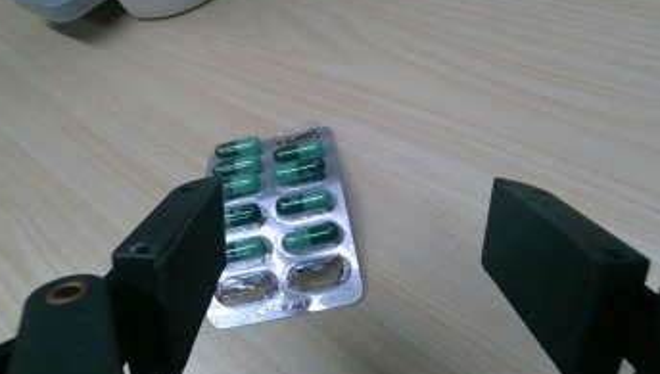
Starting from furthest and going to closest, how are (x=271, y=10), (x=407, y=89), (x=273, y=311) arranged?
(x=271, y=10) > (x=407, y=89) > (x=273, y=311)

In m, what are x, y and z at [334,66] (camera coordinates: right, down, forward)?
(0.002, -0.061, 0.208)

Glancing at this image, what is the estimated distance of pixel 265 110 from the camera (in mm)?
200

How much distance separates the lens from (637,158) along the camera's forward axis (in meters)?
0.16

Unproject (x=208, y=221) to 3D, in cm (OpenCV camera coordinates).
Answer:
(-2.4, 0.7, 8.3)

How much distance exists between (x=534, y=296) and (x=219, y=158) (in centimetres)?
13.6

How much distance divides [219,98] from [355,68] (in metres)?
0.07

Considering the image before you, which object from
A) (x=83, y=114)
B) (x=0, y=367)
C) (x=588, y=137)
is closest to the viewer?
(x=0, y=367)

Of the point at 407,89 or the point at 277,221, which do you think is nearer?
the point at 277,221

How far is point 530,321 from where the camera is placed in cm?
8.4

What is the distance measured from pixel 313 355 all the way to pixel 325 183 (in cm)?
6.1

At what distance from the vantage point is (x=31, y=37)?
26.7 centimetres

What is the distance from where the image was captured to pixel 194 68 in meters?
0.22

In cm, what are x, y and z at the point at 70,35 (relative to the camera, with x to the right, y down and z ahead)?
(-17.0, -9.9, 26.0)

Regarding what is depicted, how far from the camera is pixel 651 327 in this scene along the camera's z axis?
0.06 meters

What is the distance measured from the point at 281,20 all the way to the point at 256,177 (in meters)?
0.12

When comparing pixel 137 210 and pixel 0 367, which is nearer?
pixel 0 367

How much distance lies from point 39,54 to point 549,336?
308 millimetres

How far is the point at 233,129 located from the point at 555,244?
15.3 centimetres

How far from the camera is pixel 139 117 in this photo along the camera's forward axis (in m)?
0.21

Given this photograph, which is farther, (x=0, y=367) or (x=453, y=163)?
(x=453, y=163)

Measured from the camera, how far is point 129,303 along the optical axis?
6.4cm

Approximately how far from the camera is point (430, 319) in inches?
5.53
